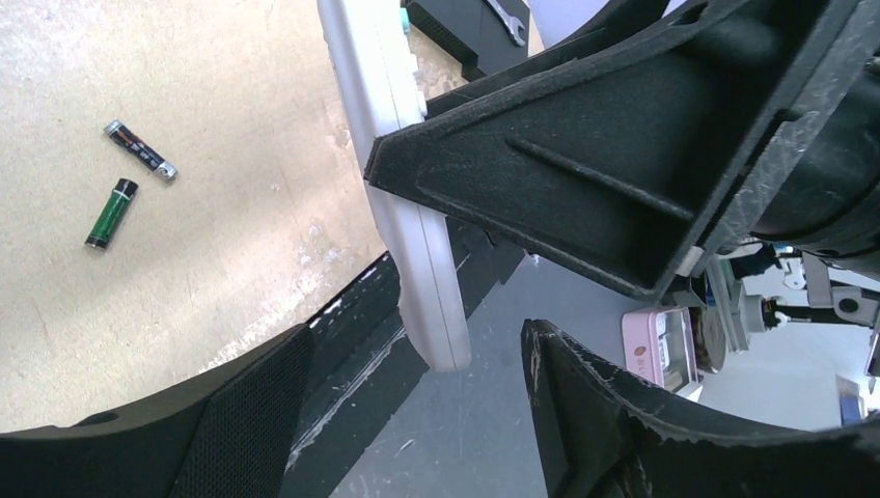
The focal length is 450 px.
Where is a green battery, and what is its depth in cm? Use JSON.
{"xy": [111, 217], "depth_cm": 25.2}
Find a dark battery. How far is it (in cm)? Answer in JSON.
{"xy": [117, 132], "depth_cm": 25.8}
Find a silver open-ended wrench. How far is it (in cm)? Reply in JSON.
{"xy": [512, 21], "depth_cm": 56.5}
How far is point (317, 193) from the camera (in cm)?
36.3
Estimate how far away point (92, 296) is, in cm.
24.8
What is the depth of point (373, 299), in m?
0.389
